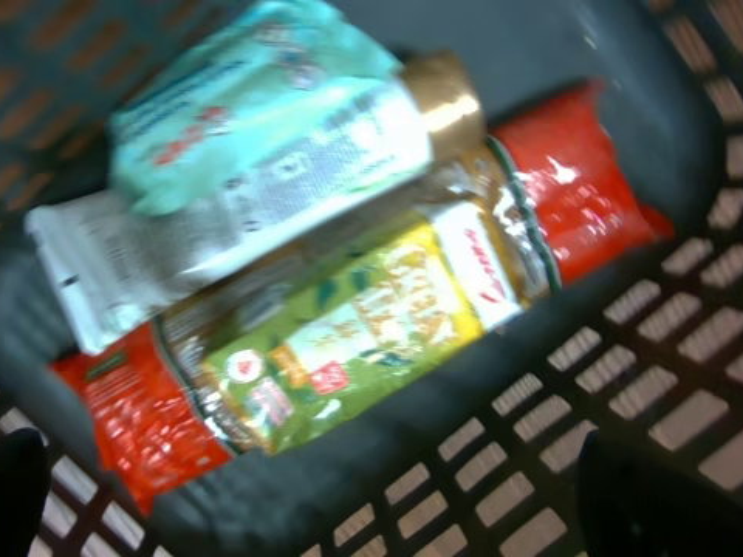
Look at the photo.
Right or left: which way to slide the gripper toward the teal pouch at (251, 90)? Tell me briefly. From what I can see, left.
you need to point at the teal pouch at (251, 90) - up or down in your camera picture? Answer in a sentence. Shift up.
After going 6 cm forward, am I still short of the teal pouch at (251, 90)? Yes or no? Yes
